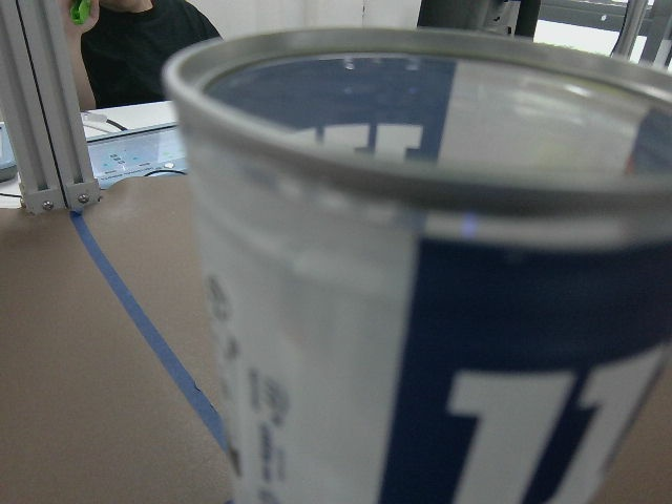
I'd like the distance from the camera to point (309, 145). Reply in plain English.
About 102 mm.
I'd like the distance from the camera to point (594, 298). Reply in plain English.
About 112 mm.
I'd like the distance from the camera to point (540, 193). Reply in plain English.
About 102 mm.
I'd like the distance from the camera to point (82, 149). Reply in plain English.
About 473 mm.
